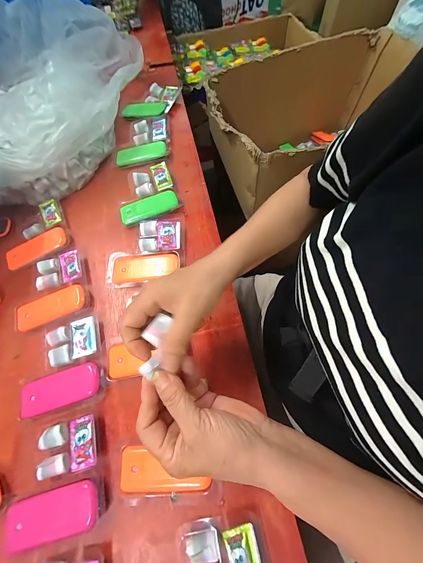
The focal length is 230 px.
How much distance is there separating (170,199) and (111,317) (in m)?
0.228

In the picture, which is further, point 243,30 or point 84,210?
point 243,30

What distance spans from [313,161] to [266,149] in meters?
0.479

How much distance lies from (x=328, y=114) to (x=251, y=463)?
3.403 ft

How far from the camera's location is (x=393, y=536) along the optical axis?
169mm

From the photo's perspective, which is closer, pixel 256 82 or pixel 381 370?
pixel 381 370

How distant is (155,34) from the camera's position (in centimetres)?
65.9

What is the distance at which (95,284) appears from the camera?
38.5cm

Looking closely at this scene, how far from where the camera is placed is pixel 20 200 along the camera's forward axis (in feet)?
1.396

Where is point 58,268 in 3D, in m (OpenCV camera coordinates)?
(-0.249, -0.021, 0.381)

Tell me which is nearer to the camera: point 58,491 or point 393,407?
point 393,407

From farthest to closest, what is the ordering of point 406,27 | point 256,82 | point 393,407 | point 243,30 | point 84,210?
point 406,27
point 243,30
point 256,82
point 84,210
point 393,407

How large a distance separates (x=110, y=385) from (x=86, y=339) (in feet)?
0.238

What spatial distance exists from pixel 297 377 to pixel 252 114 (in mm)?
837

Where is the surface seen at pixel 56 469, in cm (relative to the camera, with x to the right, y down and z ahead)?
(-17.8, 21.6, 26.7)

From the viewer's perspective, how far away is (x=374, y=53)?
658 millimetres

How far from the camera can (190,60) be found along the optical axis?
30.50 inches

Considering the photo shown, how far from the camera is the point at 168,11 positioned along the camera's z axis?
77.2 cm

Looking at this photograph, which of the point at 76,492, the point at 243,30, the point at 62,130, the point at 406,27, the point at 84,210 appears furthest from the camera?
the point at 406,27

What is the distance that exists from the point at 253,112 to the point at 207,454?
91.5cm

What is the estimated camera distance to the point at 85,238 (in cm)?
42.6

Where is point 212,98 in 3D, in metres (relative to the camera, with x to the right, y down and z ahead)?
(0.002, -0.450, 0.570)

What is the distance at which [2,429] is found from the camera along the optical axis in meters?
0.298
